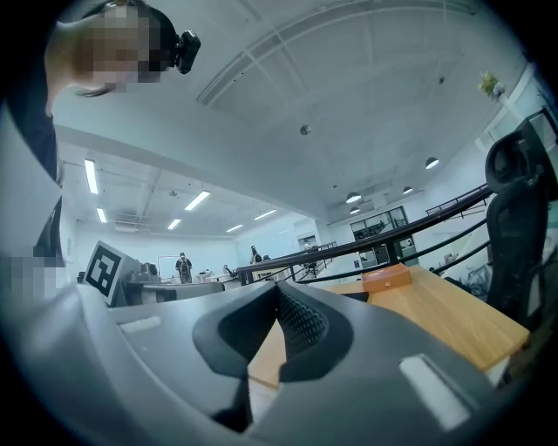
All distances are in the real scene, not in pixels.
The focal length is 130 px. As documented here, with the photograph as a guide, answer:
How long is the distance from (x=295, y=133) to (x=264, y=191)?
162.2 centimetres

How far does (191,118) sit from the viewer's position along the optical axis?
135.3 cm

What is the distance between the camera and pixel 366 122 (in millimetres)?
2542

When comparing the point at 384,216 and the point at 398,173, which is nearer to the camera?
the point at 398,173

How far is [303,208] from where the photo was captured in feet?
13.159

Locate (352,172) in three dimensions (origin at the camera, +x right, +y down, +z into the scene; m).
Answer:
(2.815, -1.730, 4.576)

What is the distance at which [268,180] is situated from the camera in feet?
8.786

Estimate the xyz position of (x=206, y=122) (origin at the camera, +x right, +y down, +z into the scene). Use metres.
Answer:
(-1.102, -1.430, 1.570)

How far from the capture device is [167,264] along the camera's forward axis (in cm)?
441.1

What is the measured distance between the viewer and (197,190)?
3.958 m

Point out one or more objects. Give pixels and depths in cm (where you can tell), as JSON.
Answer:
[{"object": "desk", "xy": [435, 318]}, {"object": "box", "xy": [386, 278], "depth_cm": 50.5}]

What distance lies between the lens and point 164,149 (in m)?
1.028

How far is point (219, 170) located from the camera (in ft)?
5.386

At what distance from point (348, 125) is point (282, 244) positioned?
4964 millimetres

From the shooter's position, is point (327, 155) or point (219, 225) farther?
point (219, 225)

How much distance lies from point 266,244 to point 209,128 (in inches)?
205.55

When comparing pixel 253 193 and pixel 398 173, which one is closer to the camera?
pixel 253 193

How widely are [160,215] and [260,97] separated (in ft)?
19.185
